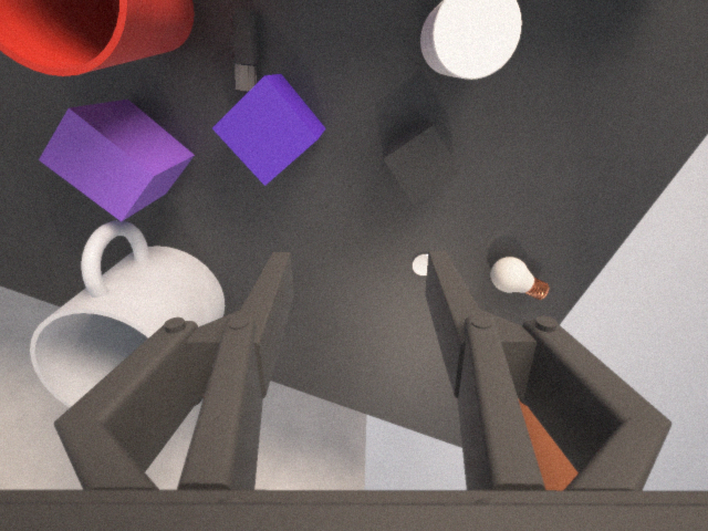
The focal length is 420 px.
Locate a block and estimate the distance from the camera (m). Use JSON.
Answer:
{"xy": [269, 127], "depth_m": 0.242}

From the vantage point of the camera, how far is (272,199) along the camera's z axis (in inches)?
12.04

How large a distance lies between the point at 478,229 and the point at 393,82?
11.9 centimetres

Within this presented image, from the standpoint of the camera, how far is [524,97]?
26.8 centimetres

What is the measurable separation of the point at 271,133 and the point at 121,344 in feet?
0.71

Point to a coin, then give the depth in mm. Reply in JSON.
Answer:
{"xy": [420, 263], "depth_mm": 320}

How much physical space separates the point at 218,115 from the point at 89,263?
0.407 ft

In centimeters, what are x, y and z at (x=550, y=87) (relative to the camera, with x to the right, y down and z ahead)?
(12.4, -11.2, 26.5)

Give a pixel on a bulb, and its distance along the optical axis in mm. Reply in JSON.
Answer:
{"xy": [517, 278], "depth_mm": 296}

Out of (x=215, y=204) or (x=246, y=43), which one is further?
(x=215, y=204)

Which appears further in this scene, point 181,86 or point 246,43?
point 181,86

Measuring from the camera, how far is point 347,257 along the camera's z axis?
32.3cm

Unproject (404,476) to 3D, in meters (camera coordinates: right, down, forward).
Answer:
(0.170, 0.713, 1.419)

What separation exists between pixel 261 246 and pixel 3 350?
0.54 meters

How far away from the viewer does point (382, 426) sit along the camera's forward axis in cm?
132.4

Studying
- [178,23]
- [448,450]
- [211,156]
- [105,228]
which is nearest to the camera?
[178,23]

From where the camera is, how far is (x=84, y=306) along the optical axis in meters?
0.25

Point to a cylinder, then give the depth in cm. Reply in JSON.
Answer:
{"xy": [470, 37], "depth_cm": 20.0}

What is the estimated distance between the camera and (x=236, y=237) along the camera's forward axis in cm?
32.0

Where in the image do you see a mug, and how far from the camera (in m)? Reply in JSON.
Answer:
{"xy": [125, 298], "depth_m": 0.260}

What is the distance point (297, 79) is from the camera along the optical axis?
270 mm

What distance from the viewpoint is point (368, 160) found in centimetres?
29.0
